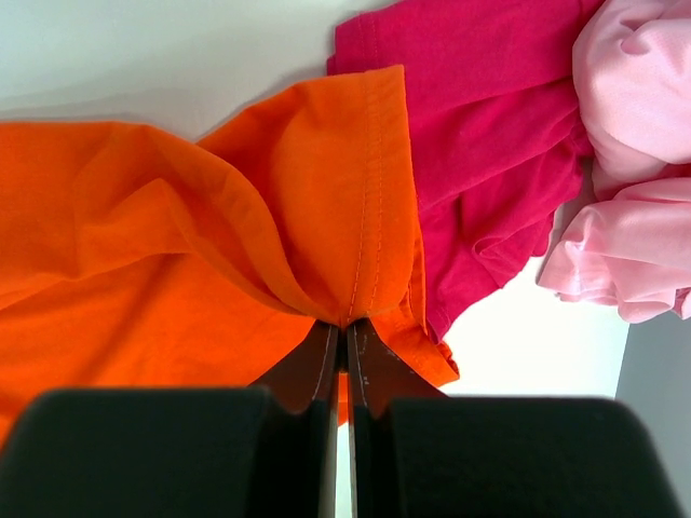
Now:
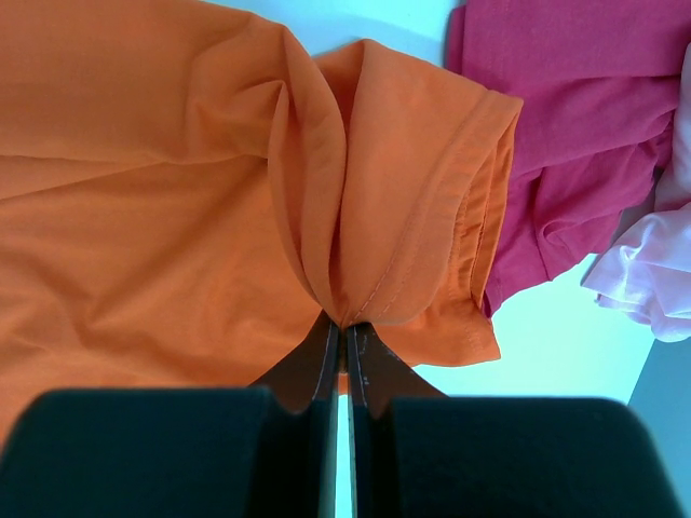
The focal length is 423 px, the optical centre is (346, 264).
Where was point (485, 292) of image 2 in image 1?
[427, 321]
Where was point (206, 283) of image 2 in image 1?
[148, 370]
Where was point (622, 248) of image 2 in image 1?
[567, 244]
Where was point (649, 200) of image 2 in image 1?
[585, 191]
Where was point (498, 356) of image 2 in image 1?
[456, 377]
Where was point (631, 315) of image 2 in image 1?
[598, 300]
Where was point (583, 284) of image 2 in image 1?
[538, 282]
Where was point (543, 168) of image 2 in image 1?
[460, 190]
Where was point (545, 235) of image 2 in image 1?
[478, 253]
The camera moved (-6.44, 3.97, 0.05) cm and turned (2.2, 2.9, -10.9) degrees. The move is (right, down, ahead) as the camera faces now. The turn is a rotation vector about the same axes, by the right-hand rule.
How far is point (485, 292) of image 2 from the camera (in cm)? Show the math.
Same point in image 1: (427, 321)
Lens distortion: small
With the camera's turn undone = (427, 321) rotated by (-2.2, -2.9, 10.9) degrees = (392, 349)
Parallax in x = 392 - 485 = -93 px
Pixels from centre = 392 - 346 = 46 px
Depth = (focal length × move right - pixels from centre × move ahead) / parallax = (423 × (-6.44) - 46 × 0.05) / (-93) = (-2724.12 - 2.3) / (-93) = -2726.42 / (-93) = 29.3 cm
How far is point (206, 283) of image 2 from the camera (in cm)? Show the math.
Same point in image 1: (148, 370)
Lens distortion: small
With the camera's turn undone = (148, 370) rotated by (-2.2, -2.9, 10.9) degrees = (101, 347)
Parallax in x = 101 - 206 = -105 px
Pixels from centre = 101 - 346 = -245 px
Depth = (focal length × move right - pixels from centre × move ahead) / parallax = (423 × (-6.44) - (-245) × 0.05) / (-105) = (-2724.12 - (-12.25)) / (-105) = -2711.87 / (-105) = 25.8 cm
